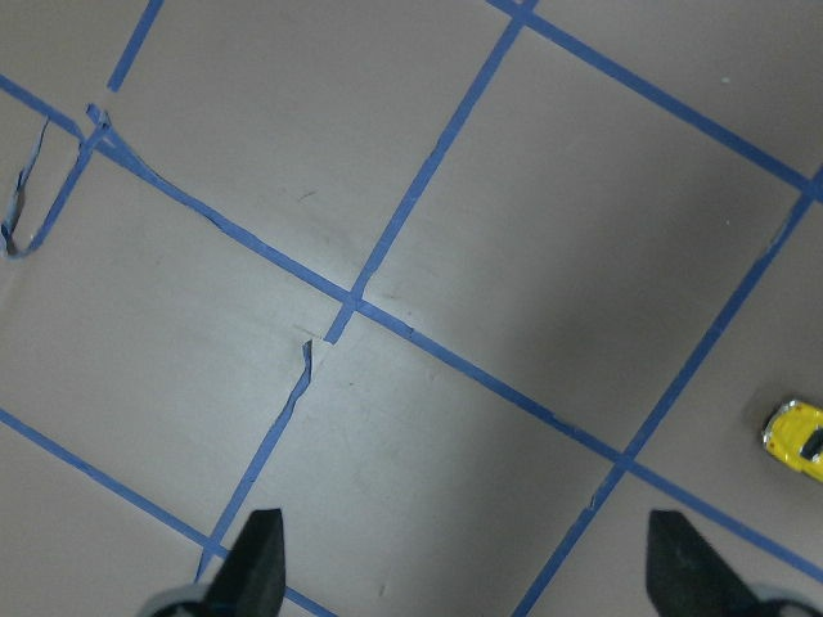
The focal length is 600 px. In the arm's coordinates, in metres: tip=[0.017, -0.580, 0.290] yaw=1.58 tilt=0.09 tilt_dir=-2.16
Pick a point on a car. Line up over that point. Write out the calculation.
Car: pixel (792, 431)
Where the gripper would land: (463, 360)
Error right in the picture ≈ 0.229 m
Error up in the picture ≈ -0.049 m
Picture right, in the arm's axes = (cos(yaw), sin(yaw)) = (cos(1.58), sin(1.58)) = (-0.009, 1.000)
Picture up, in the arm's axes = (-sin(yaw), cos(yaw)) = (-1.000, -0.009)
Move = error right * picture right + error up * picture up = 0.229 * (-0.009, 1.000) + (-0.049) * (-1.000, -0.009) = (0.047, 0.229) m
New position = tip + move = (0.017, -0.580) + (0.047, 0.229) = (0.064, -0.351) m
Distance to move = sqrt(0.047^2 + 0.229^2) = 0.234 m
Already lined up (within 0.02 m)? 0.234 >= 0.02, so no
